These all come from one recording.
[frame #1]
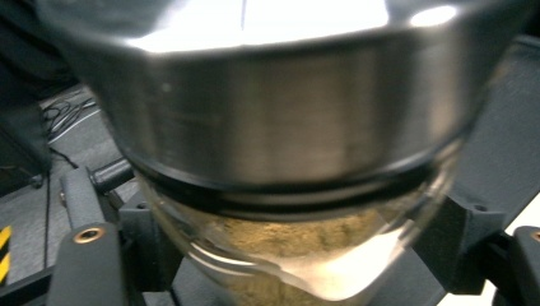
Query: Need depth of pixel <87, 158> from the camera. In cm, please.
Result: 144 cm
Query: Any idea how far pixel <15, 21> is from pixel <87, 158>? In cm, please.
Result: 83 cm
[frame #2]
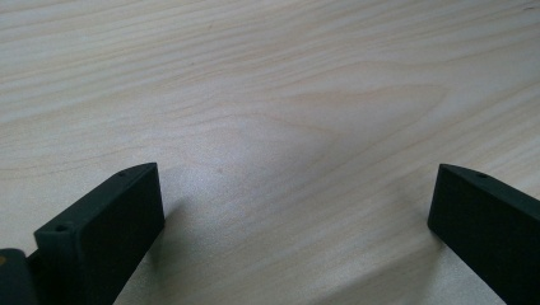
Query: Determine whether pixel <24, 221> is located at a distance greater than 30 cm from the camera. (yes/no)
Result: No
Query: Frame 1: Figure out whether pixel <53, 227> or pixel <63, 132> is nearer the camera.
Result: Pixel <53, 227>
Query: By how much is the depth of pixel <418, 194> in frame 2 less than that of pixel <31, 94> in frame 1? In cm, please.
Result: 153 cm
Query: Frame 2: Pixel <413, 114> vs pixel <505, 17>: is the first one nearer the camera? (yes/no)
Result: Yes
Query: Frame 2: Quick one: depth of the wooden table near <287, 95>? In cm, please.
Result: 18 cm
